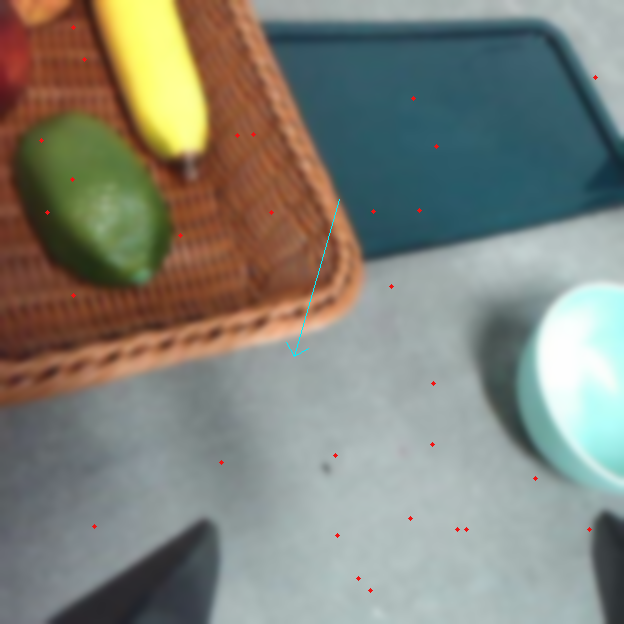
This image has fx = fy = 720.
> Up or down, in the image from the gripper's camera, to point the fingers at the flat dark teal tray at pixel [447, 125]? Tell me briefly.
Up.
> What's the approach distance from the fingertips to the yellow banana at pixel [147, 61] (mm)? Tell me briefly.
Around 279 mm forward.
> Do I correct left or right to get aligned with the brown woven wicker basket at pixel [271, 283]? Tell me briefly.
Left, that's it.
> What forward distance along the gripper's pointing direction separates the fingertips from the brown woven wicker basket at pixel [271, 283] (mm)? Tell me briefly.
Something like 255 mm.
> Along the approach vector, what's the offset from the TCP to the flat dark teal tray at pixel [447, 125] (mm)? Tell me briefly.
410 mm from the fingertips.
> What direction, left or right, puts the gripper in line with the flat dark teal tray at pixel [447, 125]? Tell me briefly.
Going by the photo, right.
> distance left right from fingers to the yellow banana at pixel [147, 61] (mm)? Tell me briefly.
128 mm to the left or so.
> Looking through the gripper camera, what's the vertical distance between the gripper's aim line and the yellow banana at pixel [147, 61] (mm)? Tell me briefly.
Should be 84 mm up.
